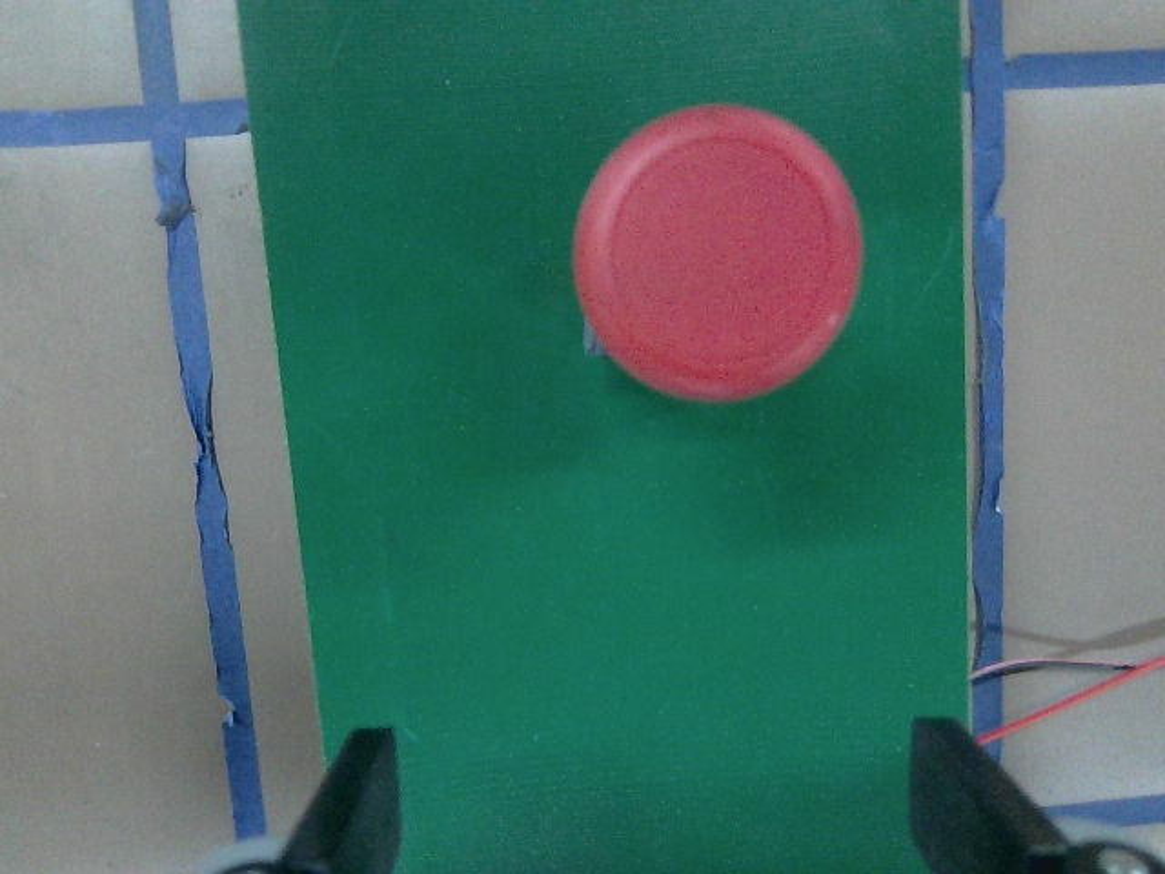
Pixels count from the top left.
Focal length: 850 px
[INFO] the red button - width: 6 centimetres
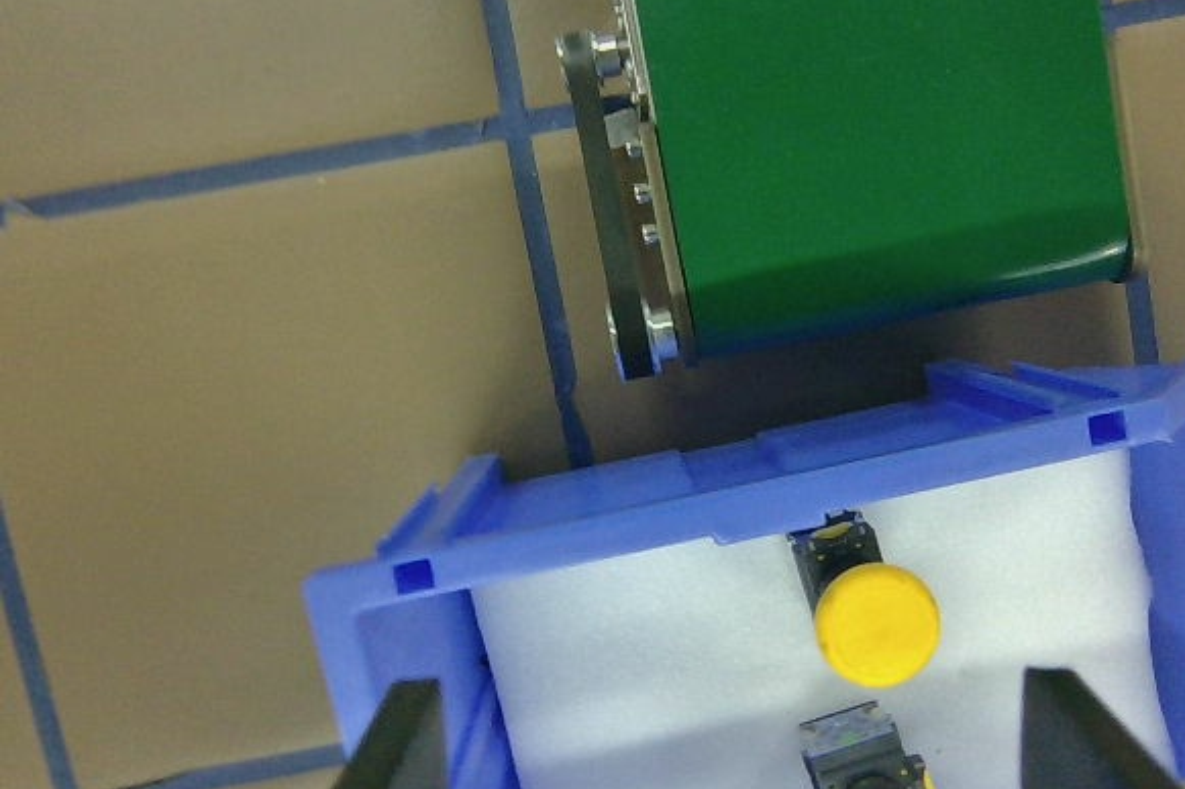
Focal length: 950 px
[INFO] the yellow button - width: 4 centimetres
